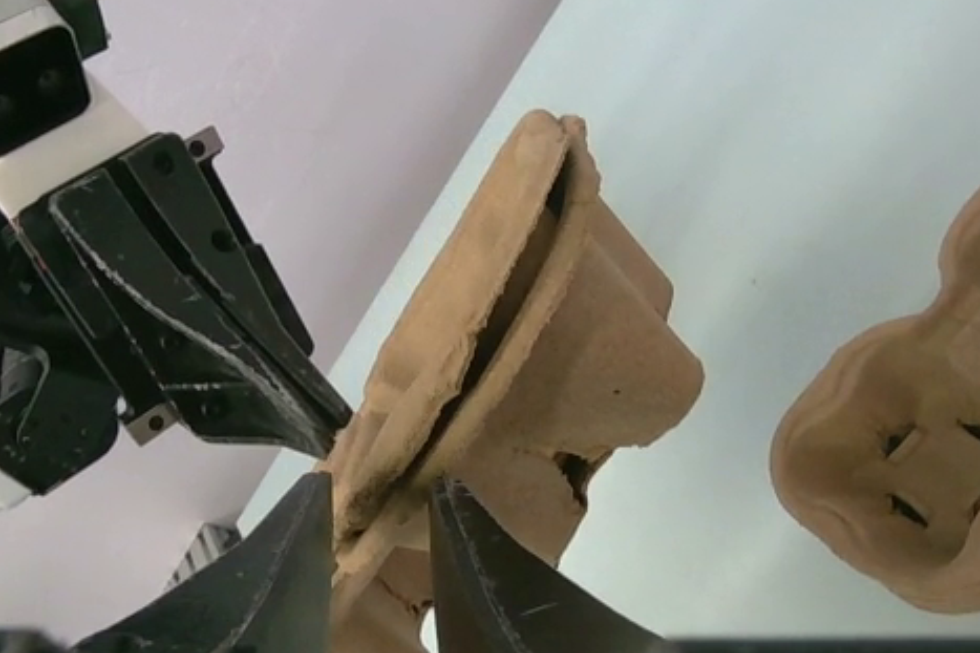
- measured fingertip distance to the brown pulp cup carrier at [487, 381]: 3 cm
